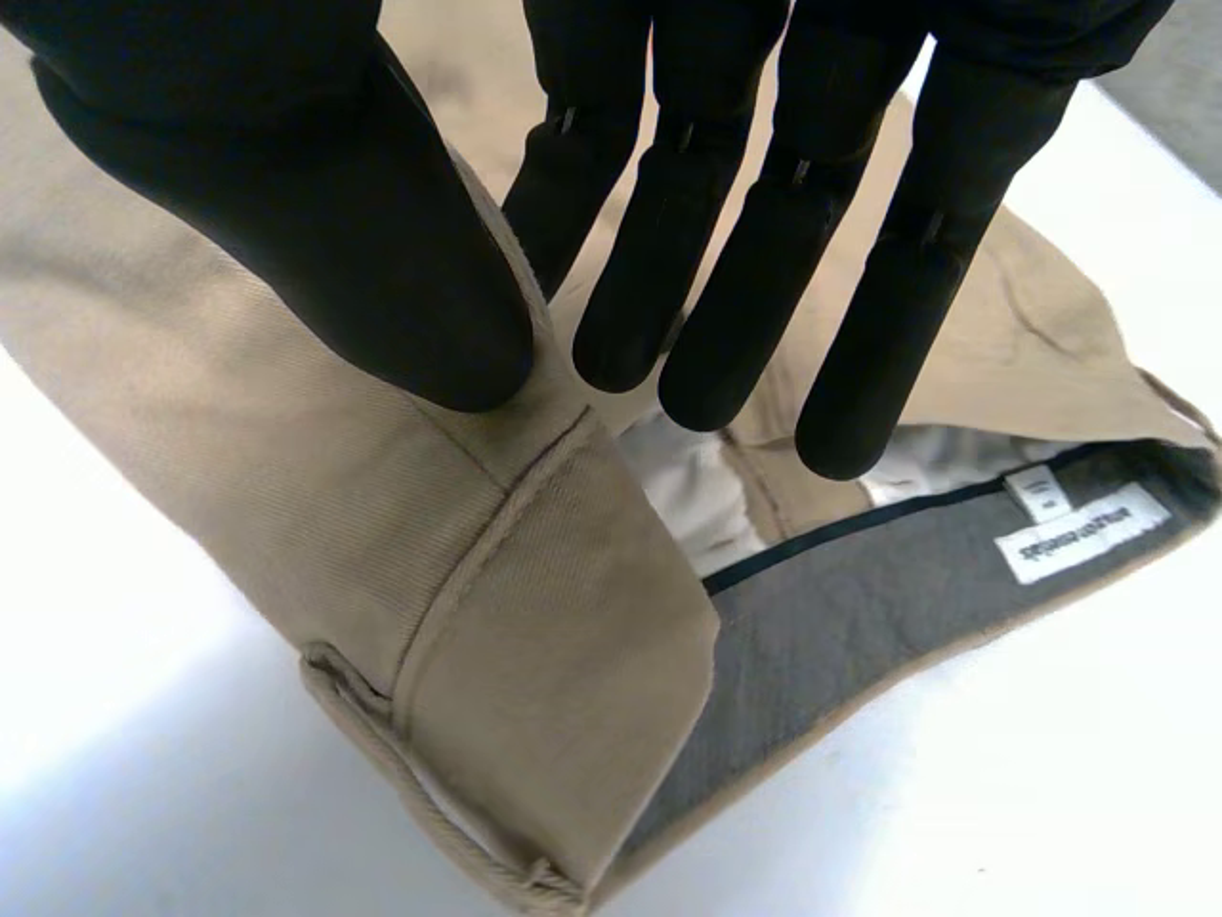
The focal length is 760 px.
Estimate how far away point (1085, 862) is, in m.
0.20
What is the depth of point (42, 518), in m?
0.16
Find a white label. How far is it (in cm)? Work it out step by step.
Position in the image: (1045, 549)
Edge pixels: (1075, 510), (1095, 556)
Size in the image = sqrt((1095 - 1075)^2 + (556 - 510)^2) = 50 px
Actual size ≈ 1.7 cm
Distance = focal length * actual size / size in the image = 760 * 1.7 / 50 = 25.8 cm
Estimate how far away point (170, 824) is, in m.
0.14
